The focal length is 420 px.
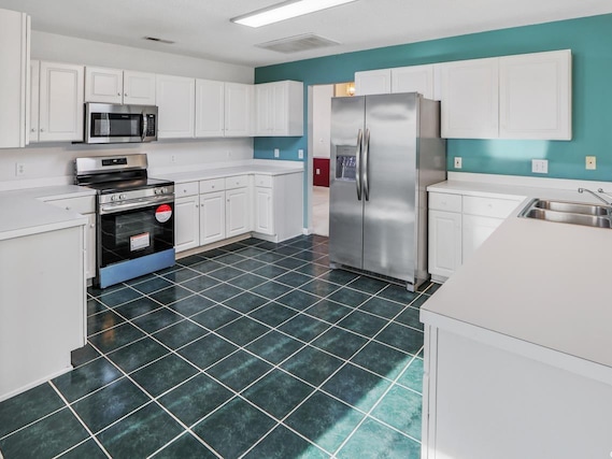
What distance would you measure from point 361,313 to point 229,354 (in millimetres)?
1164

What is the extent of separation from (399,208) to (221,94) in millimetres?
2783

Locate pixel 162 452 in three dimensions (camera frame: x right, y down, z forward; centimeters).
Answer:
(-64, 100, 187)

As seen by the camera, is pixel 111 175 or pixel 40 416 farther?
pixel 111 175

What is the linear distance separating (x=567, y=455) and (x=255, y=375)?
5.81ft

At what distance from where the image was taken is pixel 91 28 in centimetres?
384

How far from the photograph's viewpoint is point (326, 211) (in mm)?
7782

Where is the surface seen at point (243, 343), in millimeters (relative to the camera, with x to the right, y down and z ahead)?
(-431, 787, 2872)

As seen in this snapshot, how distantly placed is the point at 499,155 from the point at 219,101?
3.29m

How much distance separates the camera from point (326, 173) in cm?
1046

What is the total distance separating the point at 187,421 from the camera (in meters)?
2.07

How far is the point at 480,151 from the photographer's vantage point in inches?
162

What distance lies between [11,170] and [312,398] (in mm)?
3419

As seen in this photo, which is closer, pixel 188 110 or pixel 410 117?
pixel 410 117

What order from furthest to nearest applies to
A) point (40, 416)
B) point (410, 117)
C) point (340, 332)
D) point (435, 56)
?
point (435, 56) > point (410, 117) > point (340, 332) > point (40, 416)

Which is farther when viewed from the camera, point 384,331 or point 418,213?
point 418,213

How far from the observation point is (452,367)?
3.93ft

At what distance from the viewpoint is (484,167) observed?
4103 mm

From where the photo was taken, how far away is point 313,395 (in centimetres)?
231

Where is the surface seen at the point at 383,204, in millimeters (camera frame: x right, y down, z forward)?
(738, -236, 3986)

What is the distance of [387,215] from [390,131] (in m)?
0.78

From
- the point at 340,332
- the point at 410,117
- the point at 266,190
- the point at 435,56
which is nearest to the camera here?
the point at 340,332

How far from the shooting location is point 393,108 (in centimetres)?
375
